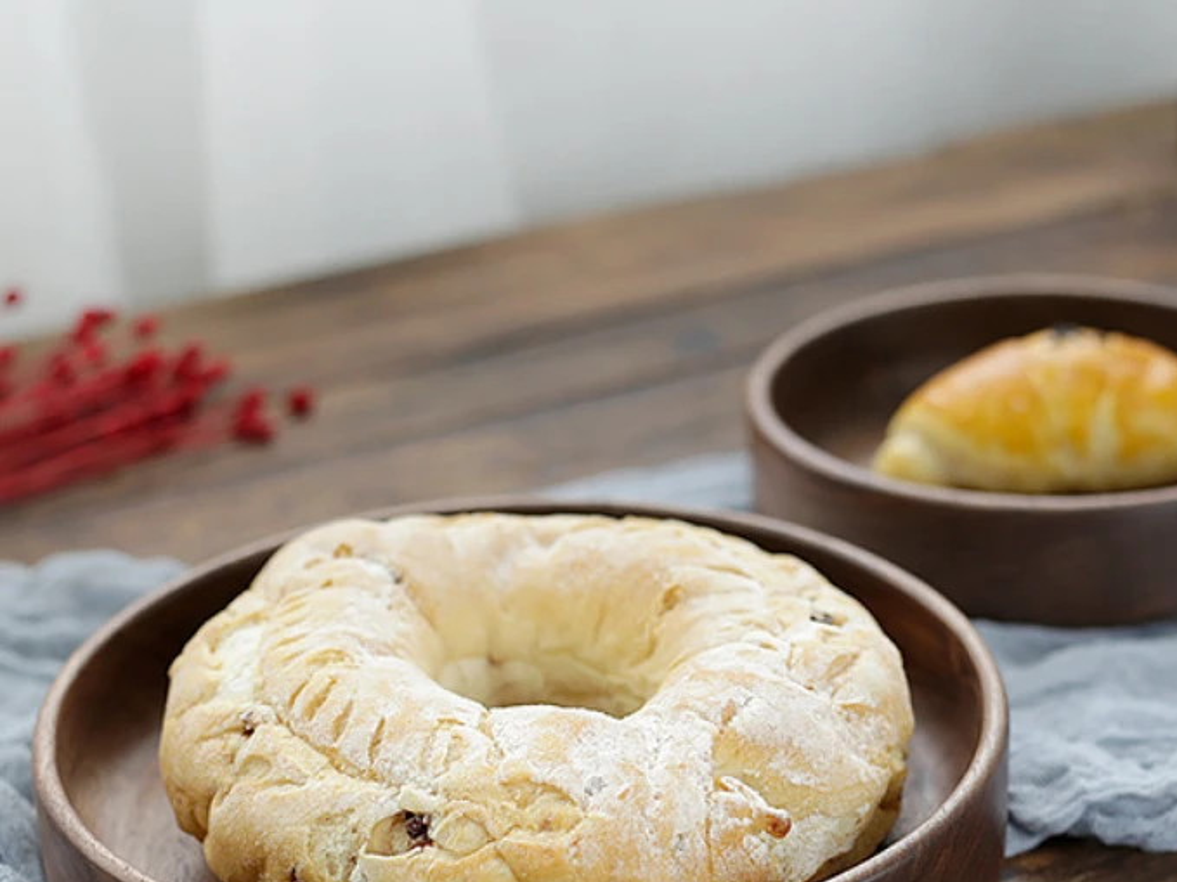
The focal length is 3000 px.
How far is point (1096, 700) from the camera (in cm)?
71.2
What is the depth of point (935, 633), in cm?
68.2
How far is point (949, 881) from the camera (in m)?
0.600
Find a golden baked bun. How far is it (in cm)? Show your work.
Position in the image: (529, 728)
Endpoints: (165, 739), (909, 718)
Size in the image = √((909 − 165)² + (739 − 718)²) = 744 px
Actual size ≈ 14.9 cm
Distance = focal length × actual size / size in the image = 3000 × 14.9 / 744 = 60.1 cm
